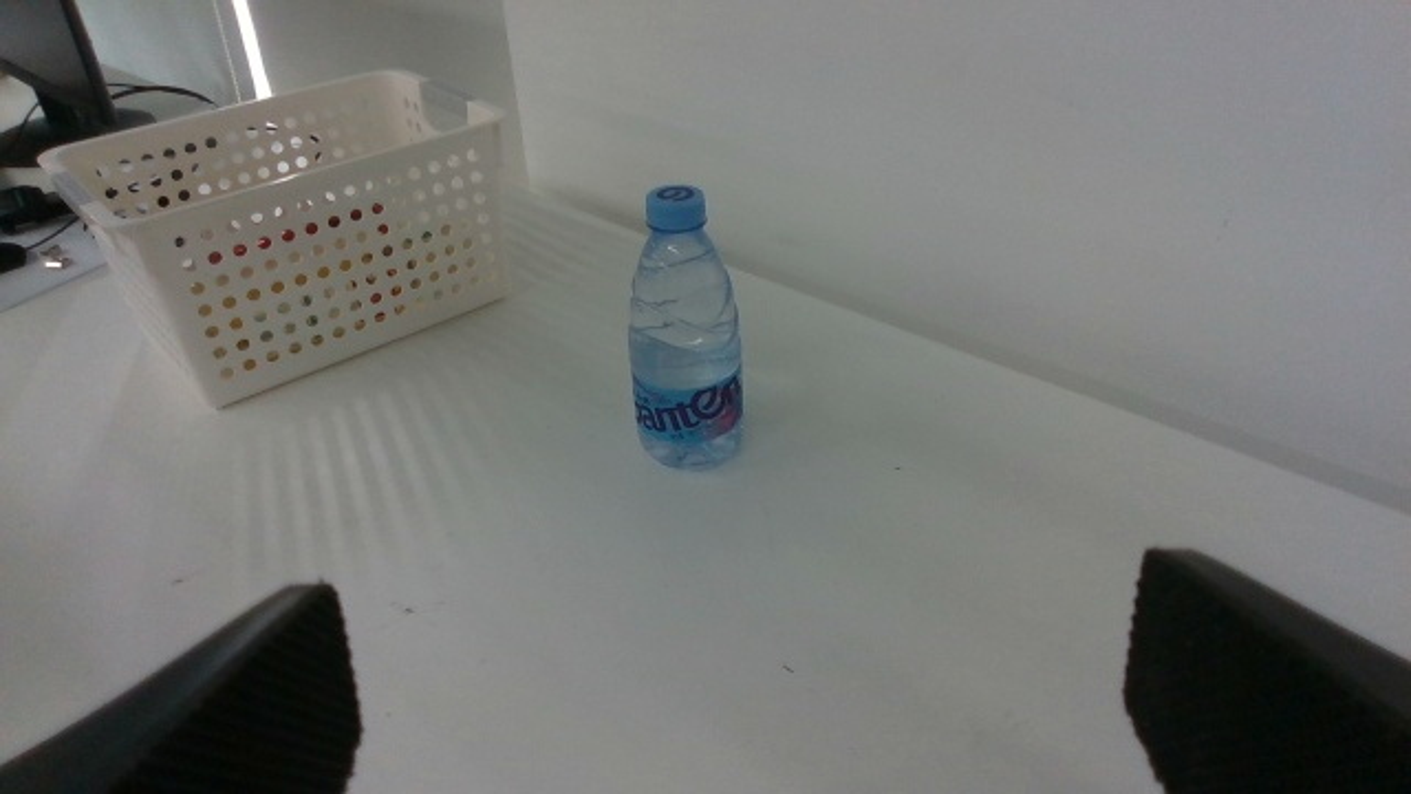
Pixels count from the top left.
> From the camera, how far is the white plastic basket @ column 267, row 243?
25.4 in
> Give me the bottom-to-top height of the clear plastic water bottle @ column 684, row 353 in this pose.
6.1 in
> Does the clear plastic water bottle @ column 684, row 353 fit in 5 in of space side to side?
Yes
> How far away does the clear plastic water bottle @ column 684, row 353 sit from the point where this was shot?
21.6 in
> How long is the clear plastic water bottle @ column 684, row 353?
6.4 in
